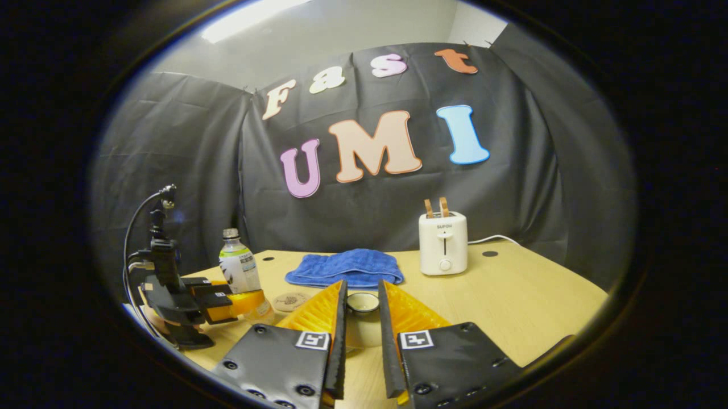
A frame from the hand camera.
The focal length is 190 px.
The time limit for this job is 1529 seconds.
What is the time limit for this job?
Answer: The time limit is 1529 seconds.
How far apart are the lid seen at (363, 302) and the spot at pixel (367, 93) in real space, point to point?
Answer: The straight-line distance between the lid seen at (363, 302) and the spot at pixel (367, 93) is 107.0 cm.
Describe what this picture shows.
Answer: A fisheye view shows a gripper with black and orange fingers around a round container on a light wooden table, with household items behind it and a dark curtain decorated with large letters.
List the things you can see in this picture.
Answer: There is a toaster with bread in it, a folded blue cloth, a bottle, a round container between the gripper's fingers, a black and orange device on the left, and colourful letters on a black curtain.
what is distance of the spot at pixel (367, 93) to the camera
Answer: In camera coordinates, the spot at pixel (367, 93) has a depth of 82.3 cm.
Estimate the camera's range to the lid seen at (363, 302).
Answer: Relative to the camera, the lid seen at (363, 302) sits at a depth of 13.2 cm.
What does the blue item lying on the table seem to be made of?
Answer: It seems to be made of soft fabric, like a towel.
